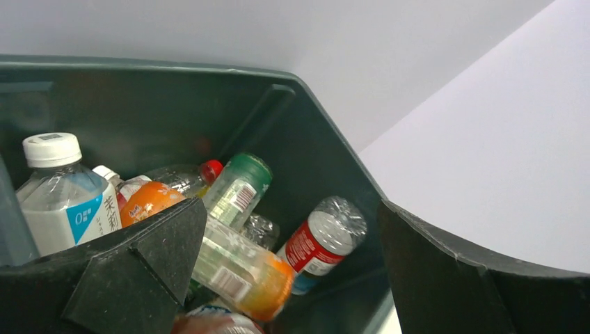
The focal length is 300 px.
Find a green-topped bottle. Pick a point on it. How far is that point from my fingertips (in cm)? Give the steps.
Where the fingertips would meet: at (289, 204), depth: about 14.9 cm
Green-topped bottle: at (236, 191), depth: about 37.1 cm
Forward = object depth - fingertip depth = 37.1 - 14.9 = 22.2 cm
Right of the fingertips: about -7.2 cm
Down from the fingertips: about 0.9 cm
Distance = sqrt(forward^2 + right^2 + down^2) = sqrt(22.2^2 + (-7.2)^2 + 0.9^2) = 23.4 cm
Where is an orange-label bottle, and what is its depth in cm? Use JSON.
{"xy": [243, 271], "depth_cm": 29.0}
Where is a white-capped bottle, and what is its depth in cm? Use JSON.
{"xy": [60, 195], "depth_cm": 19.4}
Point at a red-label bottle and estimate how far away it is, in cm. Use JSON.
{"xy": [320, 243], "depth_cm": 33.9}
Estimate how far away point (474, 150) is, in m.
0.730
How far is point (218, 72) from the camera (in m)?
0.295
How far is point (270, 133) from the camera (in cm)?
42.7
